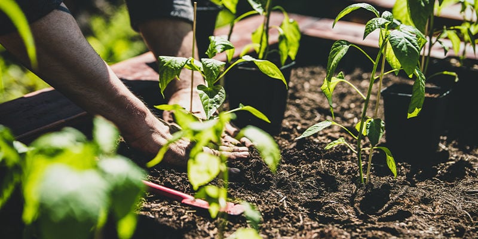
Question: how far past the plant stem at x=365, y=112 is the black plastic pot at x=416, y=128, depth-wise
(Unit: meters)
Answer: About 0.26 metres.

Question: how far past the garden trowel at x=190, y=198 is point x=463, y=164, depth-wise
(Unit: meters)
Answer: About 0.19 metres.

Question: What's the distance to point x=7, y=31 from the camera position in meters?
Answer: Estimated at 1.22 metres.

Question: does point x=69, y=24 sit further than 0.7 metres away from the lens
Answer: Yes.

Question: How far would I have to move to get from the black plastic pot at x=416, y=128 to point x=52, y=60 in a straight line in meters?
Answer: roughly 0.77 metres

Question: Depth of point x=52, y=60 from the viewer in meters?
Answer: It's about 1.27 metres away.

